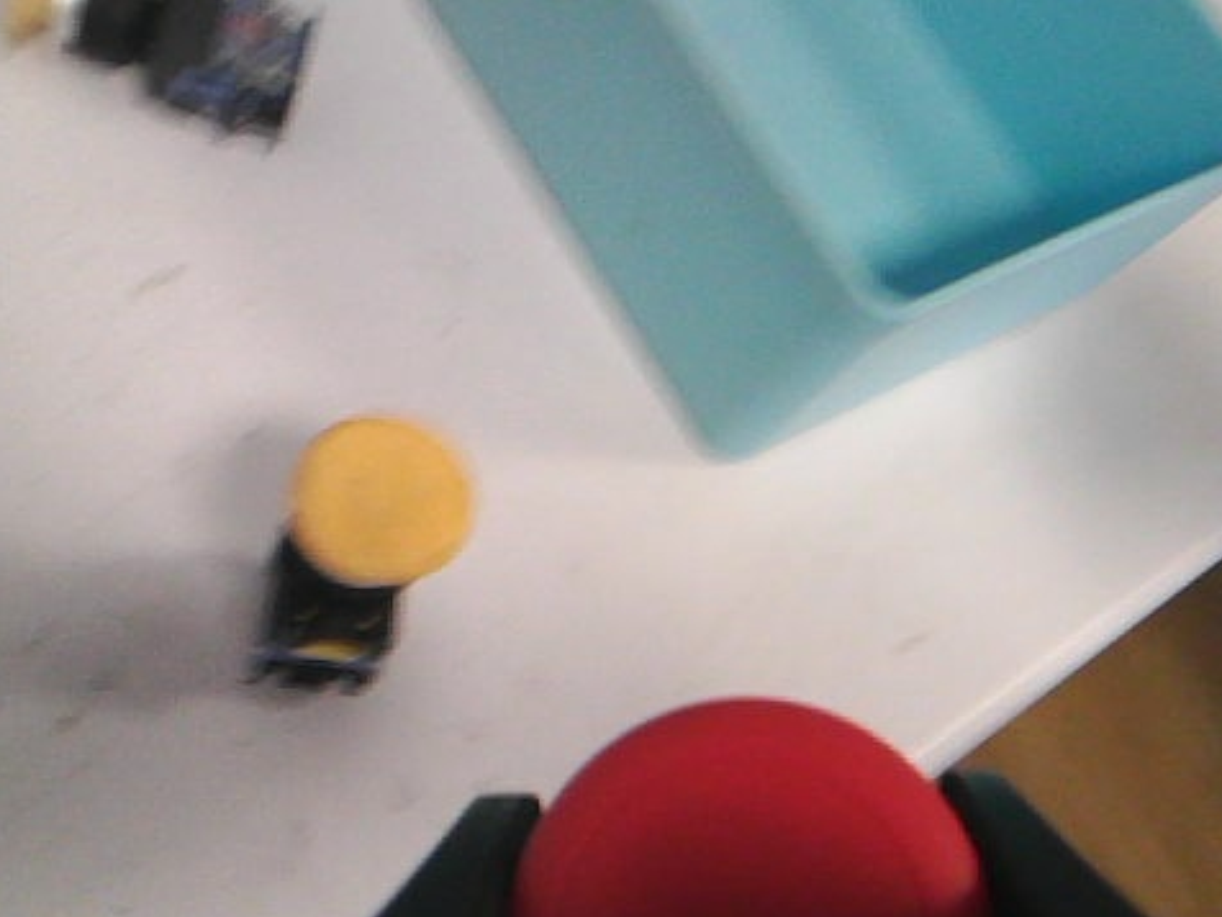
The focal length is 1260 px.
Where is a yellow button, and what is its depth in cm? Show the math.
Location: (378, 491)
Endpoints: (293, 500), (471, 500)
Size in pixels = 471 − 293 = 178 px
Real size ≈ 3.7 cm
Distance from the camera = focal length × real size / size in pixels = 1260 × 3.7 / 178 = 26.2 cm
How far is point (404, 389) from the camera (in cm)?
35.8
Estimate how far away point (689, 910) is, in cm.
8.3
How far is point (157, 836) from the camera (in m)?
0.285
